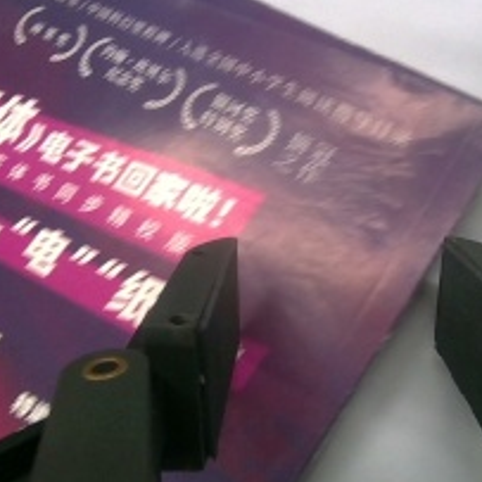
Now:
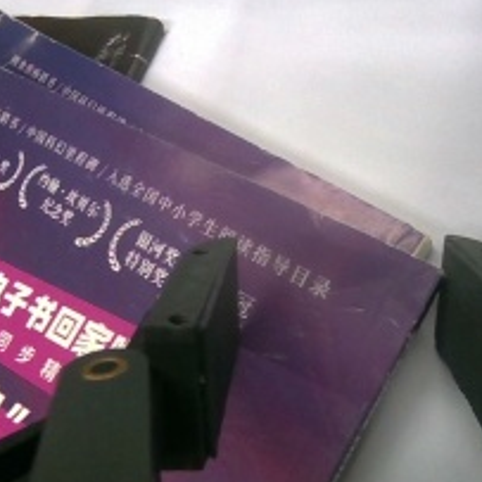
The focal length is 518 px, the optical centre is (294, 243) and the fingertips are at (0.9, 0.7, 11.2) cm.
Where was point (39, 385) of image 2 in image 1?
[106, 231]
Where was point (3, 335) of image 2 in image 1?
[66, 188]
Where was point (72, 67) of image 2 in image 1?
out of view
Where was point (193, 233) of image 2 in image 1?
[272, 95]
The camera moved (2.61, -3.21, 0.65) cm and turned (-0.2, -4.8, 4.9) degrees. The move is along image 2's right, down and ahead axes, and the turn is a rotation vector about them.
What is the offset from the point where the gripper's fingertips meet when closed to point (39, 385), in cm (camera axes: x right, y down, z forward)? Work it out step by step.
Match in image 1: (106, 231)
Lens distortion: small
With the camera's turn undone = (106, 231) rotated by (0.2, 4.8, -4.9) degrees = (153, 243)
Shift in y = 243 - 385 = -142 px
Pixels from centre = 243 - 243 = 0 px
Depth = (focal length * move down - pixels from centre * move ahead) / shift = (518 * (-3.21) - 0 * 0.65) / (-142) = (-1662.78 - 0) / (-142) = -1662.78 / (-142) = 11.7 cm
Right of the camera = (x - centre x) * depth / focal length = (39 - 294) * 11.7 / 518 = -5.8 cm
Down from the camera = (y - centre y) * depth / focal length = (385 - 243) * 11.7 / 518 = 3.2 cm
From the fingertips = (right, down, depth) - fingertips = (-5.8, 3.2, 11.7) - (0.9, 0.7, 11.2) = (-6.7, 2.5, 0.5) cm
Between the fingers? no
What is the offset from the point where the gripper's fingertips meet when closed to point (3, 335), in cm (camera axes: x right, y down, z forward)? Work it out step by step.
Match in image 1: (66, 188)
Lens distortion: small
With the camera's turn undone = (66, 188) rotated by (0.2, 4.8, -4.9) degrees = (112, 205)
Shift in y = 205 - 335 = -130 px
Pixels from centre = 205 - 243 = -38 px
Depth = (focal length * move down - pixels from centre * move ahead) / shift = (518 * (-3.21) - (-38) * 0.65) / (-130) = (-1662.78 - (-24.7)) / (-130) = -1638.08 / (-130) = 12.6 cm
Right of the camera = (x - centre x) * depth / focal length = (3 - 294) * 12.6 / 518 = -7.1 cm
Down from the camera = (y - centre y) * depth / focal length = (335 - 243) * 12.6 / 518 = 2.2 cm
From the fingertips = (right, down, depth) - fingertips = (-7.1, 2.2, 12.6) - (0.9, 0.7, 11.2) = (-8.0, 1.5, 1.4) cm
Between the fingers? no
